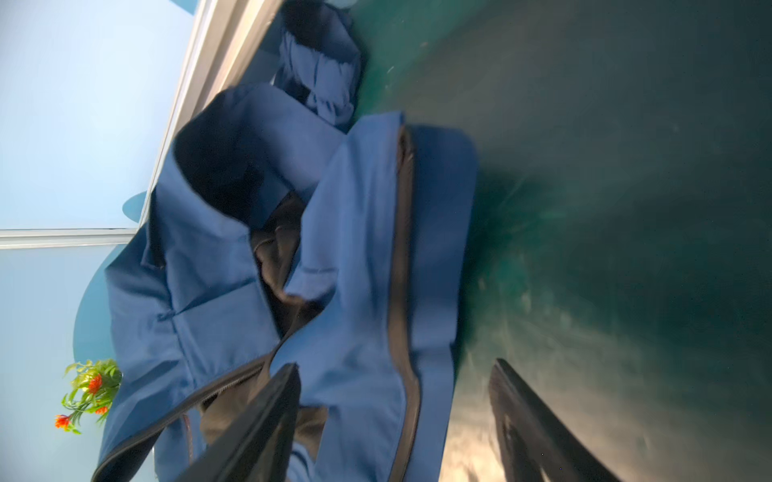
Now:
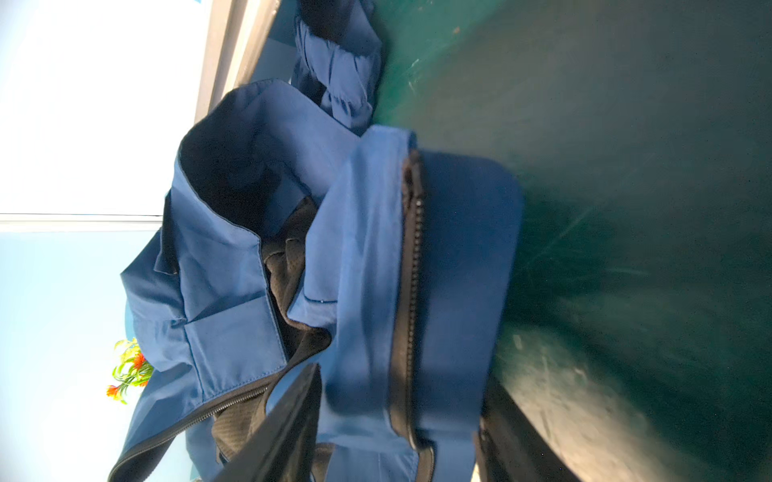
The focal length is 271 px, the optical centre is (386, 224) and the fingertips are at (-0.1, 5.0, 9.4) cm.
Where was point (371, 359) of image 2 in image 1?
[374, 289]
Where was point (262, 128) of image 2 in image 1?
[246, 129]
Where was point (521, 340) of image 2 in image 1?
[484, 282]
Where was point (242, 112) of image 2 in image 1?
[230, 112]
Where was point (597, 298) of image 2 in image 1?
[534, 238]
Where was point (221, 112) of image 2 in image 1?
[212, 110]
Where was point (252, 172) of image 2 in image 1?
[236, 170]
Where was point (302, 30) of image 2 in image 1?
[288, 39]
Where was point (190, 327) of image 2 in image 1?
[179, 317]
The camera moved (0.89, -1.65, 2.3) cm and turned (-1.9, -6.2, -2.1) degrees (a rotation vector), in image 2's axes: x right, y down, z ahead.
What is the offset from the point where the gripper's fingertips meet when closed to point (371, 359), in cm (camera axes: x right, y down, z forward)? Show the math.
Match in image 1: (374, 289)
Lens distortion: small
Without the rotation = (374, 289) rotated by (1.9, 6.2, 2.1) degrees = (401, 280)
Parallax in y = 280 - 359 = -79 px
Pixels from centre = 280 - 224 = 56 px
Depth = (focal length * move down - pixels from centre * move ahead) / parallax = (271 * (-1.65) - 56 * 2.3) / (-79) = (-447.15 - 128.8) / (-79) = -575.95 / (-79) = 7.3 cm
Right of the camera ~ -0.4 cm
Down from the camera ~ 3.4 cm
Offset = (right, down, depth) - fingertips = (-0.4, 3.4, 7.3) - (-0.1, 5.0, 9.4) = (-0.3, -1.6, -2.1) cm
Is that point where the fingertips would close? no
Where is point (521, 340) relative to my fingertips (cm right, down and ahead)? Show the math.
Match in image 1: (484, 282)
Lens distortion: small
Without the rotation = (484, 282) rotated by (1.9, 6.2, 2.1) degrees = (516, 279)
Parallax in y = 279 - 340 = -61 px
Pixels from centre = 279 - 224 = 55 px
Depth = (focal length * move down - pixels from centre * move ahead) / parallax = (271 * (-1.65) - 55 * 2.3) / (-61) = (-447.15 - 126.5) / (-61) = -573.65 / (-61) = 9.4 cm
Right of the camera ~ 4.7 cm
Down from the camera ~ 3.7 cm
Offset = (right, down, depth) - fingertips = (4.7, 3.7, 9.4) - (-0.1, 5.0, 9.4) = (4.8, -1.3, 0.0) cm
Is that point where the fingertips would close? maybe
